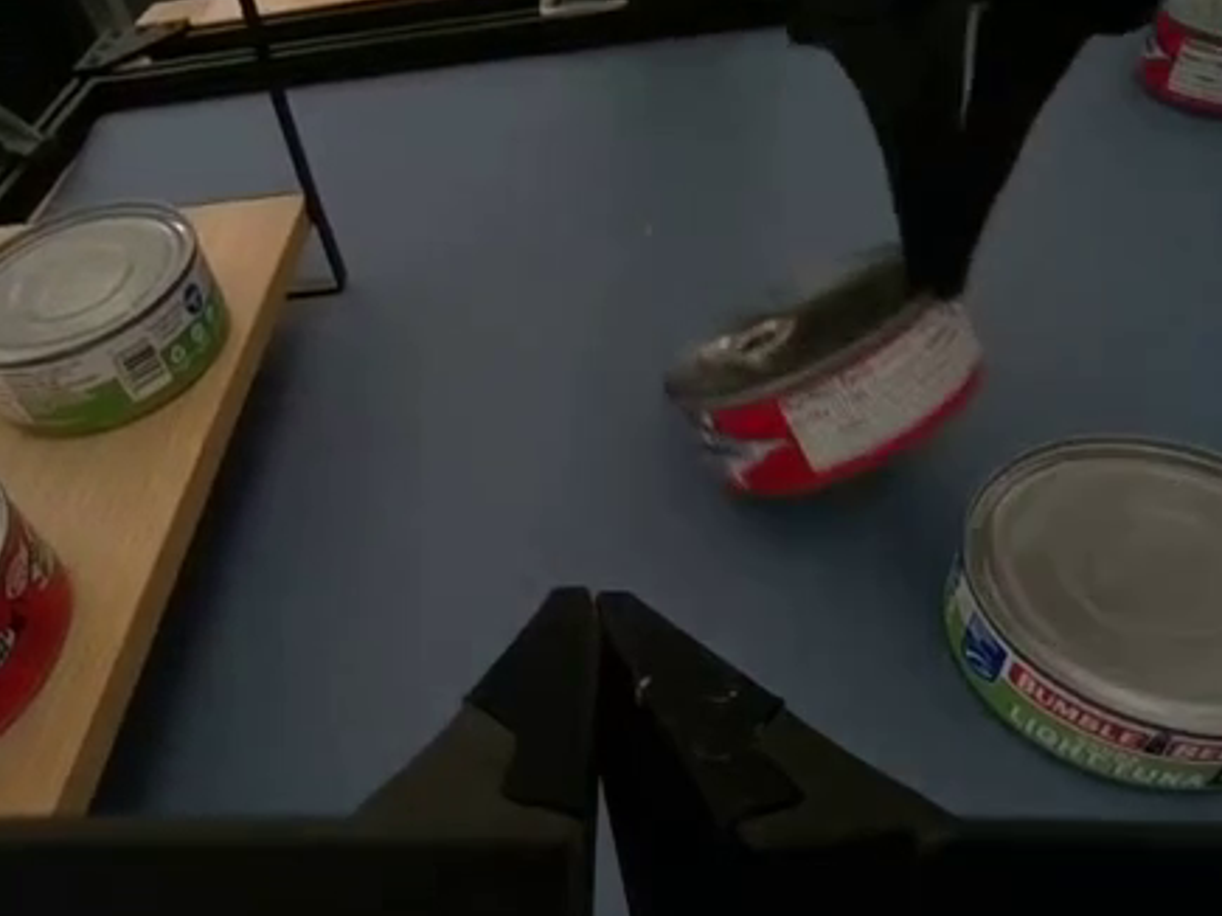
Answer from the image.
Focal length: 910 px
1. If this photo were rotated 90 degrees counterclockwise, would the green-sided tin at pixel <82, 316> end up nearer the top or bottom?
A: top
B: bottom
B
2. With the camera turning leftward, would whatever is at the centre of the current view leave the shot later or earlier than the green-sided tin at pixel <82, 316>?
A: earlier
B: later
A
